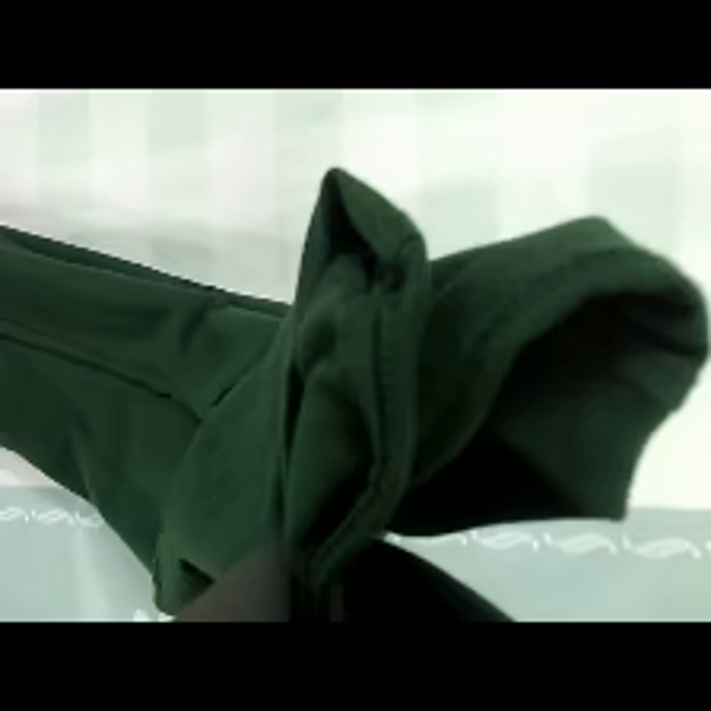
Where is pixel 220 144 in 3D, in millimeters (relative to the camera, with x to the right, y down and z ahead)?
(-49, -139, 403)

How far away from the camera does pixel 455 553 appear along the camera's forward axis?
0.369 m

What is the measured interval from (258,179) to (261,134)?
2.3 cm

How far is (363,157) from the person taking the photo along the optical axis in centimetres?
37.4

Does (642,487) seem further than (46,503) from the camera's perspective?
No

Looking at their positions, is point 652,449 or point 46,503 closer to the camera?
point 652,449

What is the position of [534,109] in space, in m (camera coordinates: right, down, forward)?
(0.106, -0.135, 0.342)

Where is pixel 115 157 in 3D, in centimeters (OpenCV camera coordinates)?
(-11.3, -14.0, 42.6)

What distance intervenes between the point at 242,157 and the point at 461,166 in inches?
4.73

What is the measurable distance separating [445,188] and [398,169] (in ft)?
0.088

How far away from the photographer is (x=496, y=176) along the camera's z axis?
13.81 inches

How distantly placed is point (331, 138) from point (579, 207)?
13.0cm

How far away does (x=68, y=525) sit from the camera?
435 mm

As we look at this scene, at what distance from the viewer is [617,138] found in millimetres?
330

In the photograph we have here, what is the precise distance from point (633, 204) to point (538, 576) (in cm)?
18.0

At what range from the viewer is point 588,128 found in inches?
13.16

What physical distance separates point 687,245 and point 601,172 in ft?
0.164

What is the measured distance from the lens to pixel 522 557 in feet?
1.173

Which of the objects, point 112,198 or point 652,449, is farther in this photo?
point 112,198

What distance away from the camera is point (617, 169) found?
331 mm

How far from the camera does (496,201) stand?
0.352m
